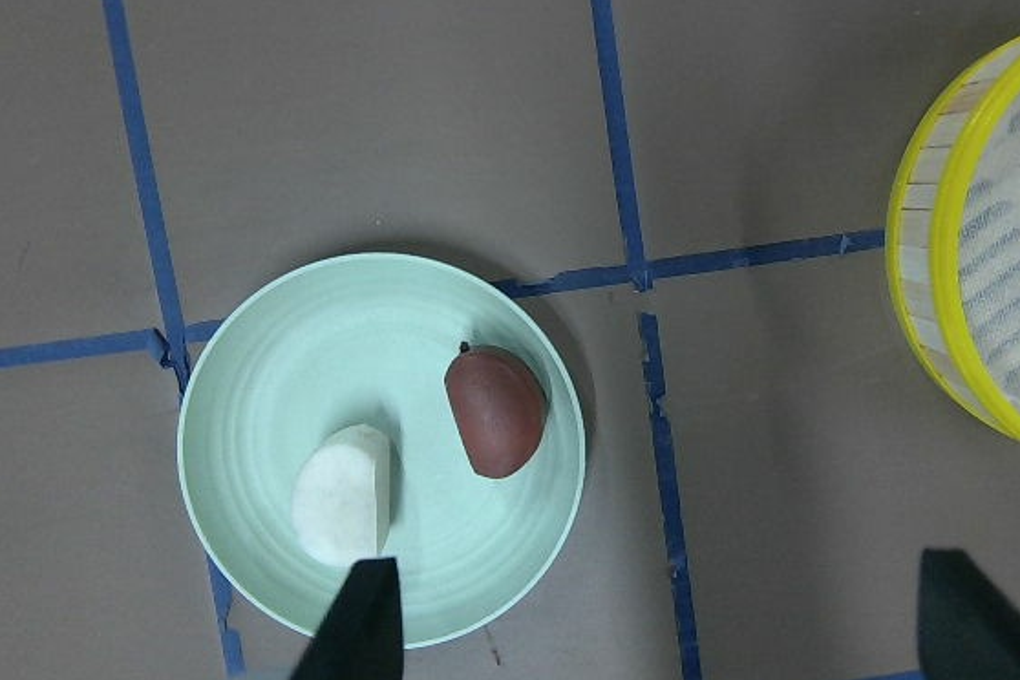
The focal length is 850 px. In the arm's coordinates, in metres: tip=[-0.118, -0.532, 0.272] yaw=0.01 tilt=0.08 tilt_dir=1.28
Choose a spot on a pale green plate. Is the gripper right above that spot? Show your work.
Pale green plate: at (350, 342)
Spot straight below the gripper: (604, 361)
Offset right in the image: about -0.132 m
Offset up in the image: about 0.013 m
Image right, in the arm's axes = (cos(yaw), sin(yaw)) = (cos(0.01), sin(0.01)) = (1.000, 0.010)
Image up, in the arm's axes = (-sin(yaw), cos(yaw)) = (-0.010, 1.000)
Move = offset right * image right + offset up * image up = -0.132 * (1.000, 0.010) + 0.013 * (-0.010, 1.000) = (-0.132, 0.012) m
New position = tip + move = (-0.118, -0.532) + (-0.132, 0.012) = (-0.250, -0.520) m
Length of the move = sqrt((-0.132)^2 + 0.012^2) = 0.133 m
Lined up (within 0.02 m)? 0.133 >= 0.02, so no
